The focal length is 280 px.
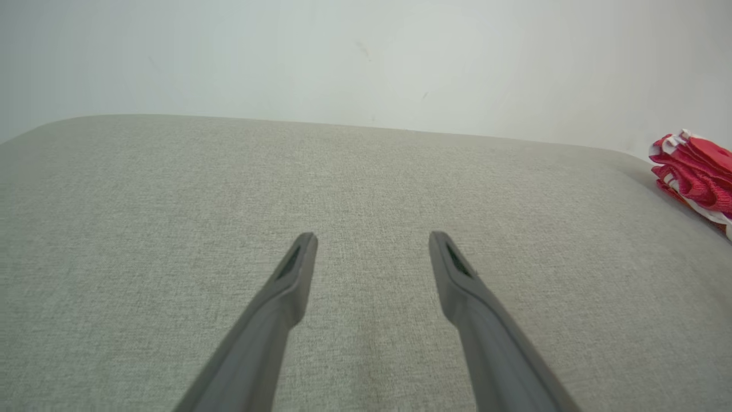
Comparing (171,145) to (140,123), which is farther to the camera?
(140,123)

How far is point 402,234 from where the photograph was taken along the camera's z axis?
0.22 meters

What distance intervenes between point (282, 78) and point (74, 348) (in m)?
0.59

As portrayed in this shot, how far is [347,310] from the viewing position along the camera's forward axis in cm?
16.9

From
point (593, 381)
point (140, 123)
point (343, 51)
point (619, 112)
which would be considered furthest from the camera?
point (619, 112)

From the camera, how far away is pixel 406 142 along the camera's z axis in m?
0.38

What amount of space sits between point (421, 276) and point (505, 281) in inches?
2.46

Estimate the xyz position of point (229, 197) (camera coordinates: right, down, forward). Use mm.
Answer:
(-110, 2, 234)

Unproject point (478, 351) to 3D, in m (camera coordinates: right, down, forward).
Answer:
(0.027, 0.037, 0.065)

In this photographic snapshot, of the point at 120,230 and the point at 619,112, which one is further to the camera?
the point at 619,112

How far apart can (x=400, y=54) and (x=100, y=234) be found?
60.8 centimetres

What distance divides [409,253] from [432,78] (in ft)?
1.87

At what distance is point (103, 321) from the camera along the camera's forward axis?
5.83 inches

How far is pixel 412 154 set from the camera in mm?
343

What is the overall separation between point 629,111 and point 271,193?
3.423 ft

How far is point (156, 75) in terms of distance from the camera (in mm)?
586

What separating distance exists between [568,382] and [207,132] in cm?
40.2

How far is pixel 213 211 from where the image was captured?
0.22 meters

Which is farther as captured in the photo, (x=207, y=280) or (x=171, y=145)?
(x=171, y=145)

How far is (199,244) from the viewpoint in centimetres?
19.3

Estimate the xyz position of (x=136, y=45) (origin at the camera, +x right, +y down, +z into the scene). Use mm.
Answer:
(-449, -299, 548)

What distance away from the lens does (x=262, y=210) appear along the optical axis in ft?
0.74

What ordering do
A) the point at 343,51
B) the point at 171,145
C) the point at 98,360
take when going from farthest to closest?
the point at 343,51 > the point at 171,145 > the point at 98,360
